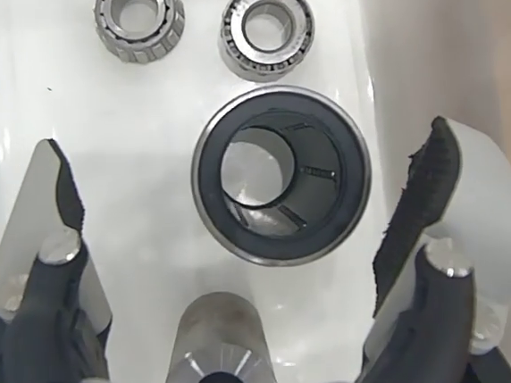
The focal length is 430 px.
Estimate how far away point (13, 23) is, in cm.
18.8
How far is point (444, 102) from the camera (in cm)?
14.8
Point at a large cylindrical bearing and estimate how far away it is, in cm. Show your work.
Pixel: (139, 15)
Edge pixels: (97, 29), (180, 2)
Span in pixels = √((180 − 97)² + (29 − 2)²) = 87 px
Actual span ≈ 3.5 cm
Distance from the camera = focal length × actual span / span in pixels = 430 × 3.5 / 87 = 17.3 cm
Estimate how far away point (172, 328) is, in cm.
18.5
